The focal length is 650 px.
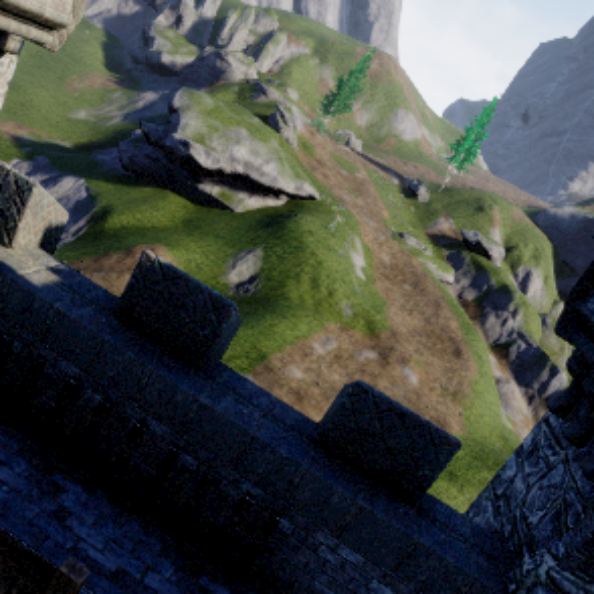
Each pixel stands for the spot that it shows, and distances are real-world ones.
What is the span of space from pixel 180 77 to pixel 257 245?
123 ft

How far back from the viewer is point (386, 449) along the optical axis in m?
7.70

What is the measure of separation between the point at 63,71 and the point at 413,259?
4615 cm

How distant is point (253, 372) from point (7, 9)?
84.1 ft

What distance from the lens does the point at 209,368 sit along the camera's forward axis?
8169 mm

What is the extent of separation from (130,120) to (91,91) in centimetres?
812

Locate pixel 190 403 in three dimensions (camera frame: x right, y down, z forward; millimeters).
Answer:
(-1259, 1240, 7346)

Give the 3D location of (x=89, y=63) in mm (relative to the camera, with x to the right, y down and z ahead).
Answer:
(-24865, -27589, 75389)

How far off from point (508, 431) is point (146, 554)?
129 feet

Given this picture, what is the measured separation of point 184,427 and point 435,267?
51628 mm

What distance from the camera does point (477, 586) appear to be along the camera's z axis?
712cm

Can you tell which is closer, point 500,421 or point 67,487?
point 67,487

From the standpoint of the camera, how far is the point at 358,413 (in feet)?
25.2

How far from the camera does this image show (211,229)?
45.9 m

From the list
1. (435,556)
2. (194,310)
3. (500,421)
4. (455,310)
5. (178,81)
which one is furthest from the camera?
(178,81)

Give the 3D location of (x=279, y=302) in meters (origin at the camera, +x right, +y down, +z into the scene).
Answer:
(-1.31, 0.39, 40.42)

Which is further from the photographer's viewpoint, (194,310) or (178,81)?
(178,81)

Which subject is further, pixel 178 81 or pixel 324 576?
pixel 178 81

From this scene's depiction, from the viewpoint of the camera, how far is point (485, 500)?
388 inches

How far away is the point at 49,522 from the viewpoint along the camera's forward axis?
21.7ft

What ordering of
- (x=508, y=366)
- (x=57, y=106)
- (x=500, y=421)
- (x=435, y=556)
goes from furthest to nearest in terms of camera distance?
1. (x=57, y=106)
2. (x=508, y=366)
3. (x=500, y=421)
4. (x=435, y=556)

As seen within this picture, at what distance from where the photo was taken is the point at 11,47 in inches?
376

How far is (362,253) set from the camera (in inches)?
1993
